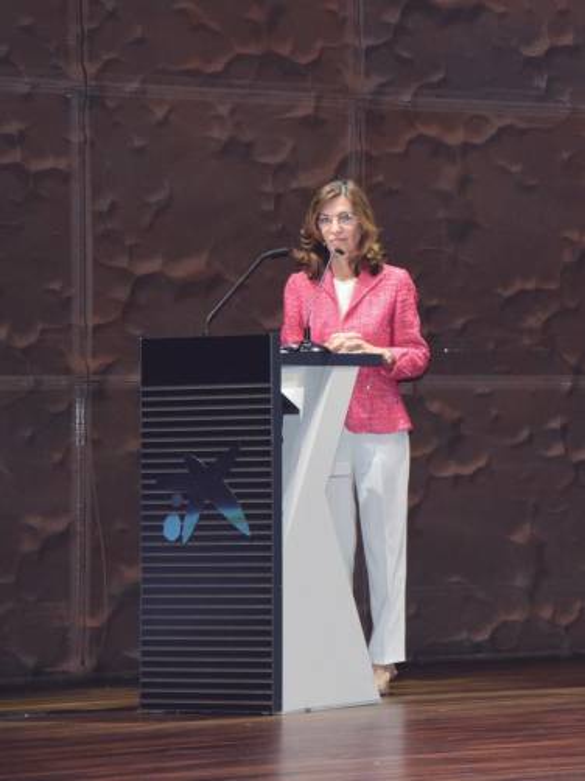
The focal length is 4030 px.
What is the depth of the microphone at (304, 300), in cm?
1220.4
